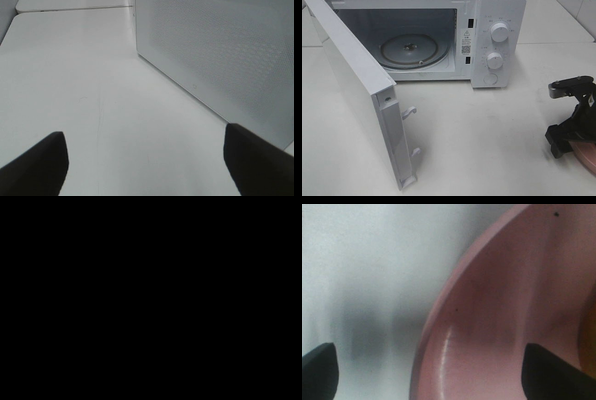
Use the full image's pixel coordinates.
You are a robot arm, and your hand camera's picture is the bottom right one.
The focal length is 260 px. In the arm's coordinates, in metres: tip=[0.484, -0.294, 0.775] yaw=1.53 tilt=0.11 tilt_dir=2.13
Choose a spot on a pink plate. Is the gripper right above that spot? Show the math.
Pink plate: pixel (497, 336)
Spot straight below the gripper: (427, 350)
Error right in the picture ≈ 0.036 m
Error up in the picture ≈ 0.005 m
Picture right, in the arm's axes = (cos(yaw), sin(yaw)) = (cos(1.53), sin(1.53)) = (0.041, 0.999)
Picture up, in the arm's axes = (-sin(yaw), cos(yaw)) = (-0.999, 0.041)
Move = error right × picture right + error up × picture up = 0.036 × (0.041, 0.999) + 0.005 × (-0.999, 0.041) = (-0.004, 0.036) m
Goal = tip + move = (0.484, -0.294) + (-0.004, 0.036) = (0.480, -0.258) m
Length of the move = √((-0.004)² + 0.036²) = 0.036 m
Lined up (within 0.02 m)? 0.036 ≥ 0.02, so no
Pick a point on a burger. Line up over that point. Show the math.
Burger: pixel (591, 336)
Spot straight below the gripper: (427, 350)
Error right in the picture ≈ 0.076 m
Error up in the picture ≈ 0.011 m
Picture right, in the arm's axes = (cos(yaw), sin(yaw)) = (cos(1.53), sin(1.53)) = (0.041, 0.999)
Picture up, in the arm's axes = (-sin(yaw), cos(yaw)) = (-0.999, 0.041)
Move = error right × picture right + error up × picture up = 0.076 × (0.041, 0.999) + 0.011 × (-0.999, 0.041) = (-0.008, 0.076) m
Goal = tip + move = (0.484, -0.294) + (-0.008, 0.076) = (0.476, -0.218) m
Length of the move = √((-0.008)² + 0.076²) = 0.076 m
Lined up before the move (within 0.02 m)? 0.076 ≥ 0.02, so no
